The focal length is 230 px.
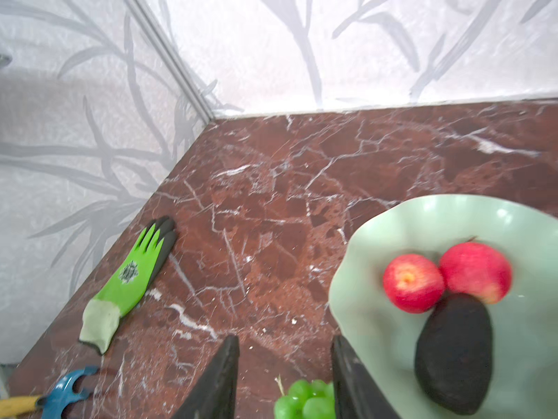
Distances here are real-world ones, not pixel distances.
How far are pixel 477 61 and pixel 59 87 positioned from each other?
792 mm

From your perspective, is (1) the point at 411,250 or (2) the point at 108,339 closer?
(1) the point at 411,250

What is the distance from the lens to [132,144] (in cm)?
62.3

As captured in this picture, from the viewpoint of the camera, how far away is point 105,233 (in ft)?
1.96

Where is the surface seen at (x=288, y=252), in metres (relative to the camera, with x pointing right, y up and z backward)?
(0.015, -0.064, -0.367)

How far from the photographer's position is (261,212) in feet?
1.44

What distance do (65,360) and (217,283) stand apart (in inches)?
11.96

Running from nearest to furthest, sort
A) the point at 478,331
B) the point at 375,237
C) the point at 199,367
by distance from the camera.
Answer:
the point at 478,331 → the point at 375,237 → the point at 199,367

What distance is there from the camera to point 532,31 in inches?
13.31

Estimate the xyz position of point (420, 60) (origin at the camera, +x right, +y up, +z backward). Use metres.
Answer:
(0.255, 0.251, -0.423)

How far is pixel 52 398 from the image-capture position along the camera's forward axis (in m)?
0.37

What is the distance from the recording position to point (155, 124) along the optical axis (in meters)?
0.66

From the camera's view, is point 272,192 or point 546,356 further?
point 272,192

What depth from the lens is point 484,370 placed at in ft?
0.59

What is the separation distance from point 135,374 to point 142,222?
31.5cm

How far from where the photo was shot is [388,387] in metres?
0.20

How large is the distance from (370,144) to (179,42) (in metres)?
0.55

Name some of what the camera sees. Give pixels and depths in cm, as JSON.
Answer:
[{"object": "avocado", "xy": [455, 347], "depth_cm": 19.1}]
